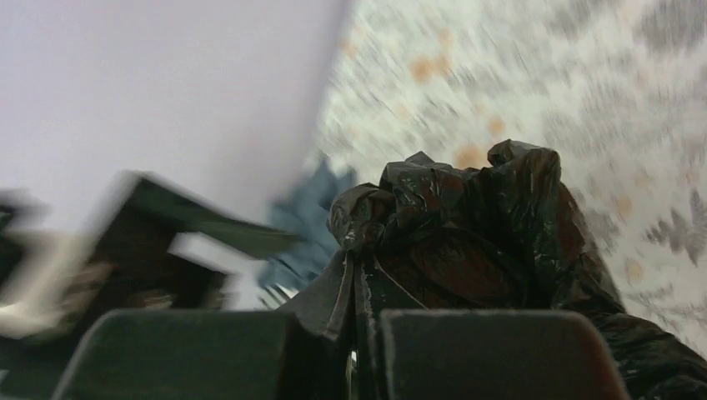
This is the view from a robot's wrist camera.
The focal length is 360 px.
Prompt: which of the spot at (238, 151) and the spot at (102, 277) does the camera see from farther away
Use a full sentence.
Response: Checking the spot at (238, 151) against the spot at (102, 277), the farther from the camera turns out to be the spot at (238, 151).

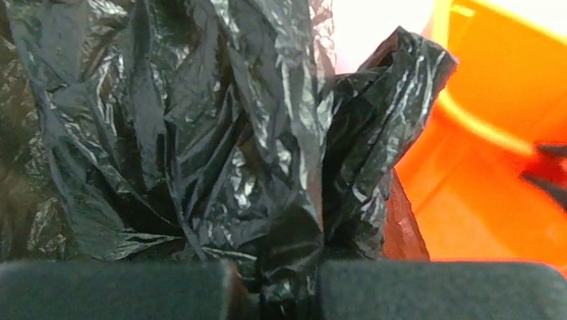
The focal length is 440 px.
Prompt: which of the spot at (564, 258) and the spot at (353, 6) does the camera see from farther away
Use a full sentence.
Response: Checking the spot at (564, 258) against the spot at (353, 6), the farther from the camera turns out to be the spot at (353, 6).

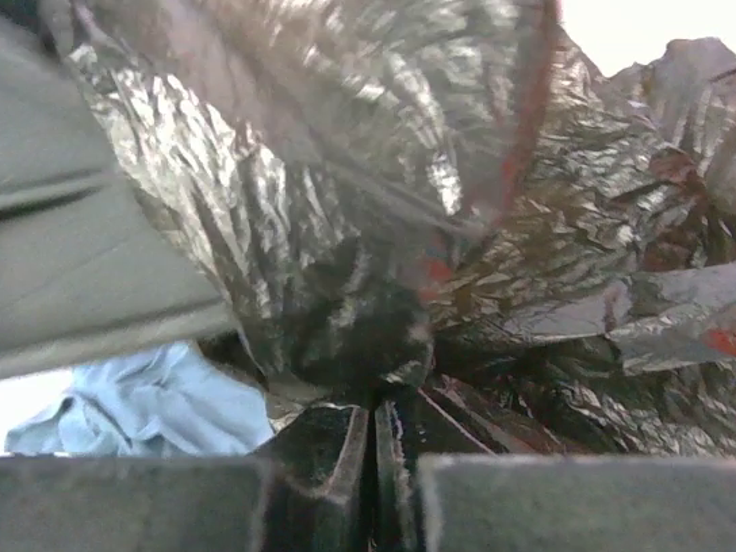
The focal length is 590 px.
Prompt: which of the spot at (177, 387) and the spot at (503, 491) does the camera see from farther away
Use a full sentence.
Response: Checking the spot at (177, 387) against the spot at (503, 491), the farther from the camera turns out to be the spot at (177, 387).

